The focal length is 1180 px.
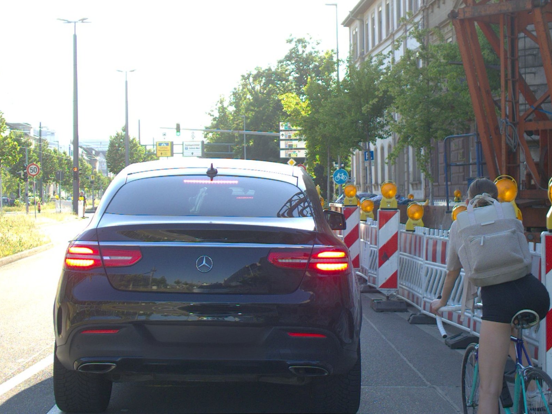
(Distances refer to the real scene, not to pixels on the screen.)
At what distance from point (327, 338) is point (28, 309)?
8616 mm

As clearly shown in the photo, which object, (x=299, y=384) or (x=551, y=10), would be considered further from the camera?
(x=551, y=10)

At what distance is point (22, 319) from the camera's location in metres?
13.6

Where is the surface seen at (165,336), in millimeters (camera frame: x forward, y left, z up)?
(6870, 645, -746)

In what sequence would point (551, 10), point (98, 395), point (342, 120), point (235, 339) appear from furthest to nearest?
point (342, 120), point (551, 10), point (98, 395), point (235, 339)

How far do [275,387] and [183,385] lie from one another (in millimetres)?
813

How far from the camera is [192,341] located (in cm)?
703

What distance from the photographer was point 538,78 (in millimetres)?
17658

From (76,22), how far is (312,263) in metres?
69.5

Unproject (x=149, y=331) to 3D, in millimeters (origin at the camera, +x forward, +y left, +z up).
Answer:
(6958, 746, -731)

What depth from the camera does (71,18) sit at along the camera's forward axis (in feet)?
238

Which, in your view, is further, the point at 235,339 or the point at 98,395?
the point at 98,395

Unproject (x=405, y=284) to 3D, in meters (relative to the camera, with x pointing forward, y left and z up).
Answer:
(15.40, -1.69, -1.01)

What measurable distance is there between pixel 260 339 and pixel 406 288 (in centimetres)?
858

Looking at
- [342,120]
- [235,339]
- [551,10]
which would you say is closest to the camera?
[235,339]

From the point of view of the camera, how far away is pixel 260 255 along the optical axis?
7.04 metres

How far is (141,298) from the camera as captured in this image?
706 cm

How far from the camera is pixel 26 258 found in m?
24.6

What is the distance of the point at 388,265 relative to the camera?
15.4 meters

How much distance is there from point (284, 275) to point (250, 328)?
37cm

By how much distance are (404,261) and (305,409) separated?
8.08 meters

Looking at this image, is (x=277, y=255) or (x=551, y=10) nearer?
(x=277, y=255)

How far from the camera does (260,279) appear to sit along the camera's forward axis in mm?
7017
